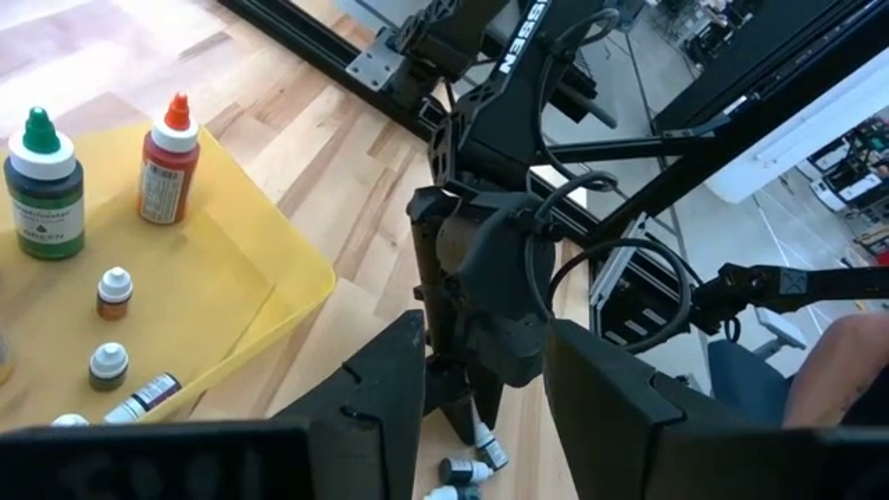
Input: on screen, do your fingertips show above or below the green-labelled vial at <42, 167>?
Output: The fingertips appear below the green-labelled vial at <42, 167> in the photo.
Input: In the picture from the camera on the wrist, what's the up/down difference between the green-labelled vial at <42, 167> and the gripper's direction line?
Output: Go 1.6 cm up.
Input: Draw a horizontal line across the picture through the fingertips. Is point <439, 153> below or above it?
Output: Point <439, 153> appears above the fingertips in the picture.
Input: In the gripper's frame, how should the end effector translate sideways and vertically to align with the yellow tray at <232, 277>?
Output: Go 18.9 cm left and 8.8 cm down.
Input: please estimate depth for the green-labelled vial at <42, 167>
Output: The depth is 24.6 cm.
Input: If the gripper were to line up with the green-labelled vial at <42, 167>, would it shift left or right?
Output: I'd say left.
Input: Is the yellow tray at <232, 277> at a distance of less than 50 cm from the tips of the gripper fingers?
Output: yes
